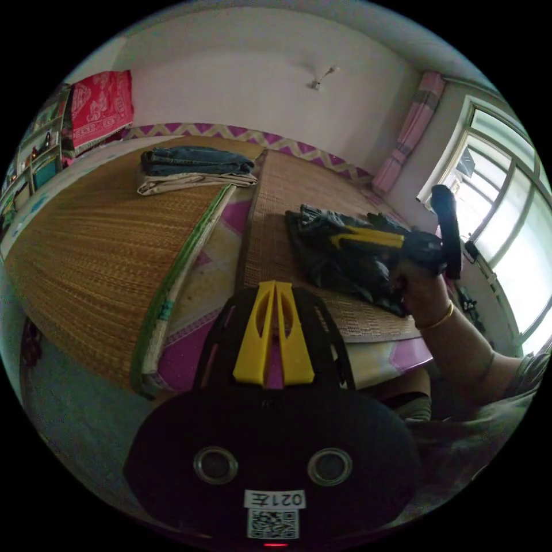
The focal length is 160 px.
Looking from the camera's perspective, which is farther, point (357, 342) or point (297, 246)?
point (297, 246)

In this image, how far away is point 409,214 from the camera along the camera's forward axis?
1.294 metres

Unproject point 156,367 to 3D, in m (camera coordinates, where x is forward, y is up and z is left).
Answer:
(0.156, -0.113, 0.160)

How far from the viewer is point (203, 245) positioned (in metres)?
0.320

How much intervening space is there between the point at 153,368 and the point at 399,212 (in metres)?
2.122

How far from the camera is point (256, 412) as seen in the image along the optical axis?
43 mm

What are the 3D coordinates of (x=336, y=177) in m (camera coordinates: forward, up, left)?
(1.358, 1.013, -0.557)

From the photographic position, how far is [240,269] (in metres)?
0.301

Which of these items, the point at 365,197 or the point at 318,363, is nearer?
the point at 318,363

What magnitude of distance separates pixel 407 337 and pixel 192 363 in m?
0.469

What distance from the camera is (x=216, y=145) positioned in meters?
0.964

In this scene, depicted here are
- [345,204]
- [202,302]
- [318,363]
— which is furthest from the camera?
[345,204]

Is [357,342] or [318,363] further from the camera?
[357,342]

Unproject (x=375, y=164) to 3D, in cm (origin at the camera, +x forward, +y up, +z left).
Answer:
(154.8, 148.8, -122.5)

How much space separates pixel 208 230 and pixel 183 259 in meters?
0.108

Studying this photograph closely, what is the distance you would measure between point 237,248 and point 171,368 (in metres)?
0.265

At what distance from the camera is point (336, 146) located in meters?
1.458

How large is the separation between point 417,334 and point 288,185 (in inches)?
30.32

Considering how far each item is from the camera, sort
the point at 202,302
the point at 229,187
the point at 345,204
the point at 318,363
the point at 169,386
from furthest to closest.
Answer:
the point at 345,204 > the point at 229,187 > the point at 202,302 > the point at 169,386 > the point at 318,363

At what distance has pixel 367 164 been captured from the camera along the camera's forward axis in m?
1.569

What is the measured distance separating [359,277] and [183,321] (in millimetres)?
350

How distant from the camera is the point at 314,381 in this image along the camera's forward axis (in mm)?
60

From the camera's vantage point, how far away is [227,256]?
1.061 ft
